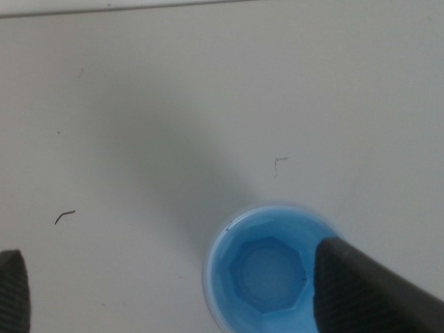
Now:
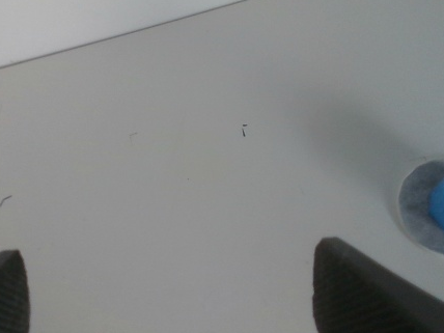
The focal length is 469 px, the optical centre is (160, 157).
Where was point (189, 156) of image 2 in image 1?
[383, 216]
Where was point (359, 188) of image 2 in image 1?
out of view
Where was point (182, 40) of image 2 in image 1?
[393, 31]
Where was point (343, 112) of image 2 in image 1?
out of view
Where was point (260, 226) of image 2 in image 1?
out of view
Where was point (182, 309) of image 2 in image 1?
out of view
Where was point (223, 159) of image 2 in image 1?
[439, 235]
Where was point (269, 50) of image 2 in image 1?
out of view
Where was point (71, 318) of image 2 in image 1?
out of view
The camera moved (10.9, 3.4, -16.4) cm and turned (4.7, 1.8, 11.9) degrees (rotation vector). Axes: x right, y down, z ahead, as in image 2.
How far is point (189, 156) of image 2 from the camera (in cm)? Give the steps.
Same point in image 1: (383, 216)
Lens distortion: small
With the camera's turn undone = (383, 216) rotated by (-4.7, -1.8, -11.9) degrees = (379, 208)
Disparity in x = 379 − 189 = 190 px
Pixels from centre = 379 − 160 = 219 px
Depth = (focal length × move right − pixels from centre × move ahead) / disparity = (469 × 10.9 − 219 × (-16.4)) / 190 = (5112.1 − (-3591.6)) / 190 = 8703.7 / 190 = 45.8 cm
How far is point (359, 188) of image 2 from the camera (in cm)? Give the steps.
Same point in image 1: out of view, so can't triangulate
Depth by eye ≈ 42.5 cm
